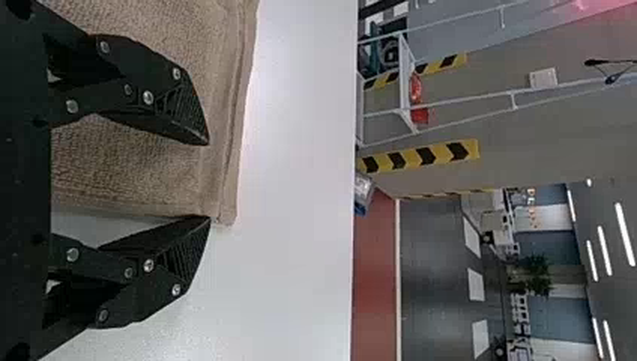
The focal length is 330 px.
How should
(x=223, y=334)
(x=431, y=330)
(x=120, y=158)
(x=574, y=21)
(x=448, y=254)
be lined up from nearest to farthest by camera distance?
(x=120, y=158), (x=223, y=334), (x=574, y=21), (x=431, y=330), (x=448, y=254)

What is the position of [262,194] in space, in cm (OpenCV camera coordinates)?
(-4.9, 1.3, 26.4)

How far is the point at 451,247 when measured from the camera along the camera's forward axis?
4880 millimetres

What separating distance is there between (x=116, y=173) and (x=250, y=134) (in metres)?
0.112

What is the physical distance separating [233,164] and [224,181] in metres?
0.015

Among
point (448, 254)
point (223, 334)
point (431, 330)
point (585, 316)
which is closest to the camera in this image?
point (223, 334)

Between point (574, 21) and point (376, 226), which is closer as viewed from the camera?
point (574, 21)

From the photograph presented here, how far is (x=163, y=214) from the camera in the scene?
18.3 cm

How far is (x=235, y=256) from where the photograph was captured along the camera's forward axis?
231 millimetres

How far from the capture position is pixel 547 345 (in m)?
10.990

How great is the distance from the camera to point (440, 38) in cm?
215.4

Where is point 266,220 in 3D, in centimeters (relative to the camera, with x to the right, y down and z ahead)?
(-4.6, 3.3, 26.5)

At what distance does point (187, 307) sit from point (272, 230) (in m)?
0.091

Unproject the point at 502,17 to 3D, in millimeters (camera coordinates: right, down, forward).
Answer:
(1035, -934, 1867)

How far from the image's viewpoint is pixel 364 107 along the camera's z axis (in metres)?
2.391

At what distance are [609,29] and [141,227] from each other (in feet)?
7.759

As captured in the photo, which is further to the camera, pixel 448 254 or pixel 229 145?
pixel 448 254

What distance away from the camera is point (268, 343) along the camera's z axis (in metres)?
0.248

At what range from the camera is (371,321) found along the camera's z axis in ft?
7.518

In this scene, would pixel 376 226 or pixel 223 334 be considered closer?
pixel 223 334

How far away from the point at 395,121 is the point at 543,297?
12.680 metres

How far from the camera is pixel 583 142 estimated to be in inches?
66.80

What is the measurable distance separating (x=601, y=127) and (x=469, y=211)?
5.169 meters
